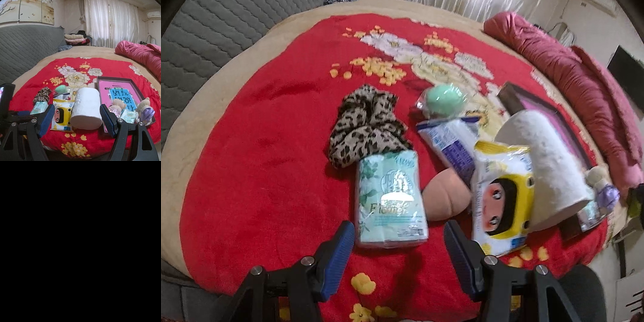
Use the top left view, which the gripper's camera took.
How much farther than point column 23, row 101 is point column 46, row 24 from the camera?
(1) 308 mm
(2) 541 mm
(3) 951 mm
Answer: (3)
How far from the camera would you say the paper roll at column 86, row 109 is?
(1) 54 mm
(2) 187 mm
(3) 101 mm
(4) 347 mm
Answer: (2)
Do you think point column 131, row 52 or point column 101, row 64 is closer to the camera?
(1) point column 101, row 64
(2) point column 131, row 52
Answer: (1)
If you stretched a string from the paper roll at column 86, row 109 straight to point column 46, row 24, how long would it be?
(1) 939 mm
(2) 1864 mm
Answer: (2)
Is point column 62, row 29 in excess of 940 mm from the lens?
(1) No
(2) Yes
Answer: (2)
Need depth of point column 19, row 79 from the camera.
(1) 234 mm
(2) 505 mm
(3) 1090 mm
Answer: (2)
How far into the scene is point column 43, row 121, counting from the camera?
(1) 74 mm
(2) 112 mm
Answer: (1)
